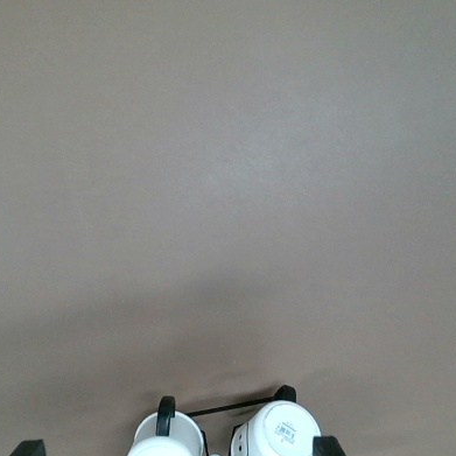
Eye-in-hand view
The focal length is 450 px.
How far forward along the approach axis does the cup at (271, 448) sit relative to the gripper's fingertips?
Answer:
33.5 cm
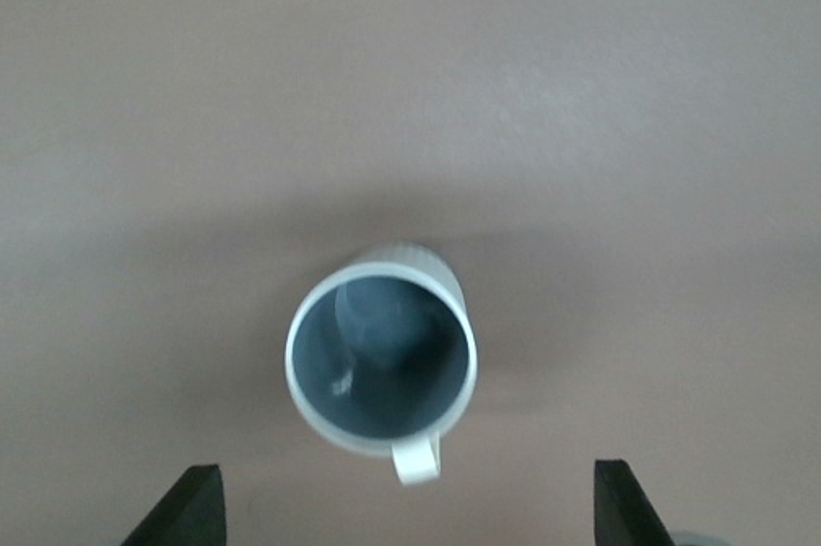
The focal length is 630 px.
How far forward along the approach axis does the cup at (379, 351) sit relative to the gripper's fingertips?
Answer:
19.4 cm
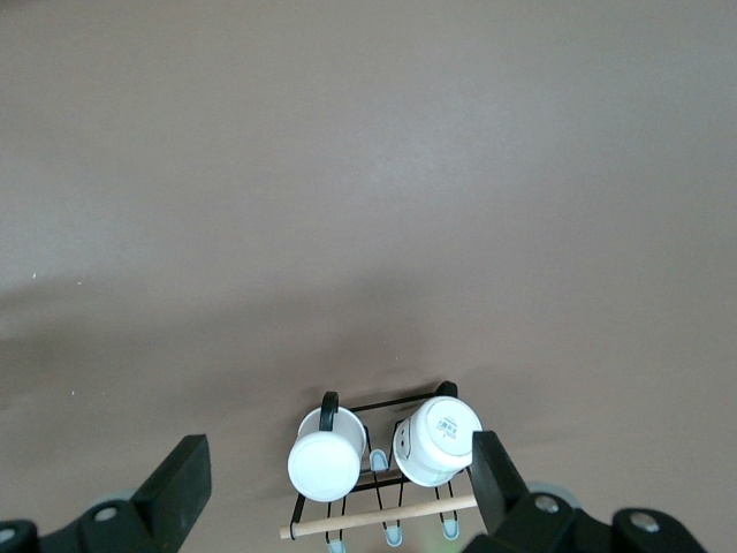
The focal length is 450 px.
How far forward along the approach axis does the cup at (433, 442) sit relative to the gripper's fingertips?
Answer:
33.5 cm
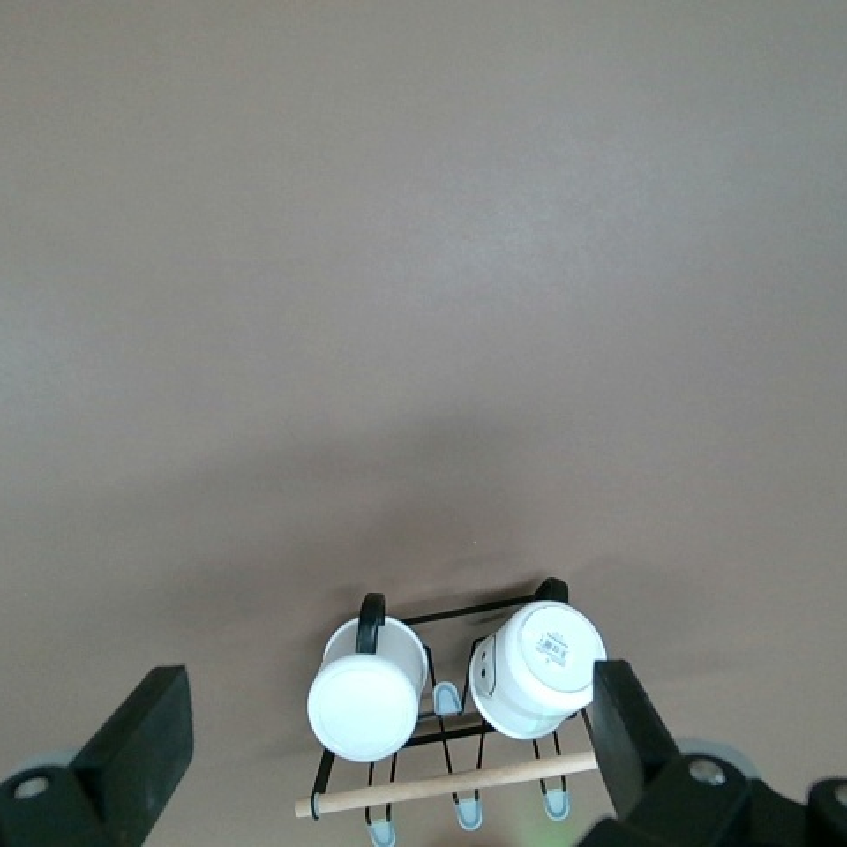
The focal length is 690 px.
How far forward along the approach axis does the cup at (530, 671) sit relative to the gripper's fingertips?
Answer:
33.6 cm
